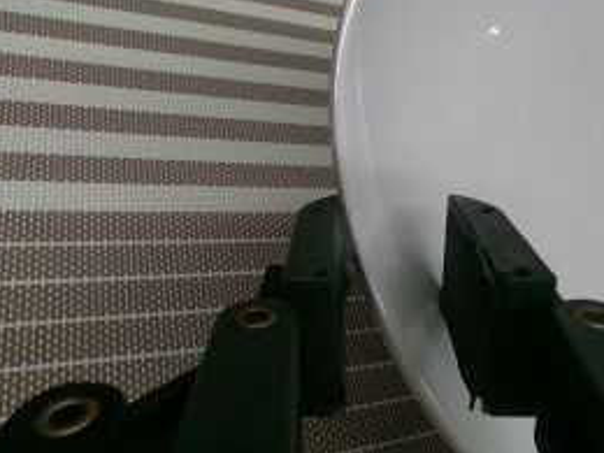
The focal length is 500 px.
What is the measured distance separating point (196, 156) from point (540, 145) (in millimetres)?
126

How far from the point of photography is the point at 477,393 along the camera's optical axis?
7.9cm

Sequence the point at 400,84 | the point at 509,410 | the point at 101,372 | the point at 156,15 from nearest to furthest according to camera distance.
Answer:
the point at 509,410
the point at 400,84
the point at 101,372
the point at 156,15

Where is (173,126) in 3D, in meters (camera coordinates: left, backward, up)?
(0.050, -0.204, 0.040)

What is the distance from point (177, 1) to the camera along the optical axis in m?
0.24

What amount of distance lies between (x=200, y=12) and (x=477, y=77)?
158 mm

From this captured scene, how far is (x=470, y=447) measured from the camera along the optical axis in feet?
0.27

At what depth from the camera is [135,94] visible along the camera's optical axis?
20.7cm

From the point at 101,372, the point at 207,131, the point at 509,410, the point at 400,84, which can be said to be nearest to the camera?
the point at 509,410

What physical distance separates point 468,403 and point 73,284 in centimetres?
12.5

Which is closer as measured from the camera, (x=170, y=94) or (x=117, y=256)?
(x=117, y=256)

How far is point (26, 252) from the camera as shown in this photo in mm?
162

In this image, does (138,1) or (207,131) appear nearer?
(207,131)

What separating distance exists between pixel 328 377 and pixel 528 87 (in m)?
0.11

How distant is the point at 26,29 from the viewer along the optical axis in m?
0.20

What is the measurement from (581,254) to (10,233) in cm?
17.1

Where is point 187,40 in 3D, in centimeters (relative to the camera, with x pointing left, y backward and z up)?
(5.1, -23.1, 8.4)

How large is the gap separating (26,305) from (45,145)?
0.06 meters

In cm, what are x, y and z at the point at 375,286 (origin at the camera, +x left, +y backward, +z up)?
(-1.4, -9.3, -1.1)

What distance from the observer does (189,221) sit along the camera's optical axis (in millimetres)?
185

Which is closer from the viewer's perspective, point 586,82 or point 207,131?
point 586,82

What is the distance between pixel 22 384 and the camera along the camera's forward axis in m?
0.14

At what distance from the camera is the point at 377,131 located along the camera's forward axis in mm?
108
